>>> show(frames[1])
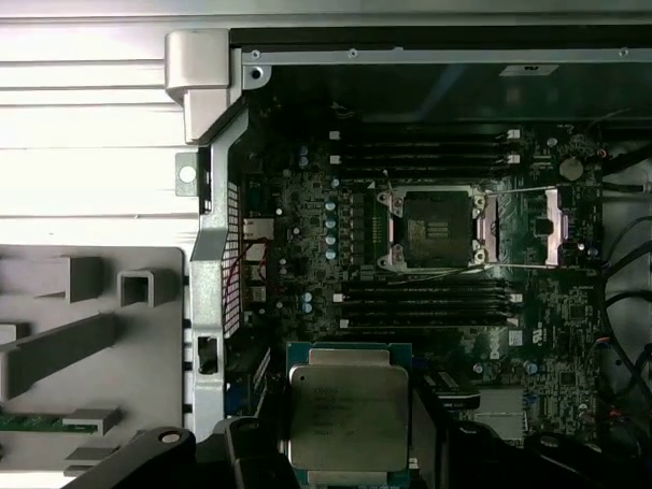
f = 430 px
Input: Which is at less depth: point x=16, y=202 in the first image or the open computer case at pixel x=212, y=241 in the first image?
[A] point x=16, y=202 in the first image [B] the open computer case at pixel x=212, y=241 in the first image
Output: [B] the open computer case at pixel x=212, y=241 in the first image
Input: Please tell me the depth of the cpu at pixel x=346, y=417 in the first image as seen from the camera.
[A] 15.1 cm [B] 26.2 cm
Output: [A] 15.1 cm
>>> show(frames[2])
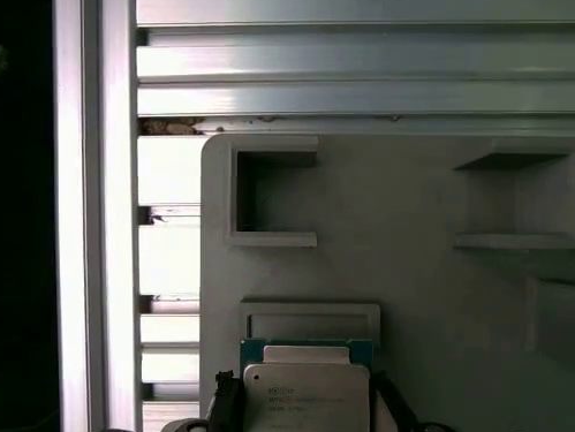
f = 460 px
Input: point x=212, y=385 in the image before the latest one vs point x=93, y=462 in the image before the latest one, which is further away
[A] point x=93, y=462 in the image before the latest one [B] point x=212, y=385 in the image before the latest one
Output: [A] point x=93, y=462 in the image before the latest one
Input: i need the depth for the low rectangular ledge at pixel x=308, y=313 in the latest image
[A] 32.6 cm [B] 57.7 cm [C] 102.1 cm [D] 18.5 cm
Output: [D] 18.5 cm
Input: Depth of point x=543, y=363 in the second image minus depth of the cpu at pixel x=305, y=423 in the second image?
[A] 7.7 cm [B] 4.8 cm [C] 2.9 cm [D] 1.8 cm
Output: [B] 4.8 cm
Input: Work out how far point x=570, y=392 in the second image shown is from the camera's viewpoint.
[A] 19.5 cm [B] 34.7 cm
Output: [A] 19.5 cm
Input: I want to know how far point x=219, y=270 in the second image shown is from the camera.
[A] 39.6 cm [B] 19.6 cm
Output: [B] 19.6 cm
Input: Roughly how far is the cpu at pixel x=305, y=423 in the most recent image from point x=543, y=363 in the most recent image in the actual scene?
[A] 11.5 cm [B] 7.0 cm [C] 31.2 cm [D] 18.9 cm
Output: [A] 11.5 cm
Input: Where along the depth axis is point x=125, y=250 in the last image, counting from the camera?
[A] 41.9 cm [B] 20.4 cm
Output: [B] 20.4 cm
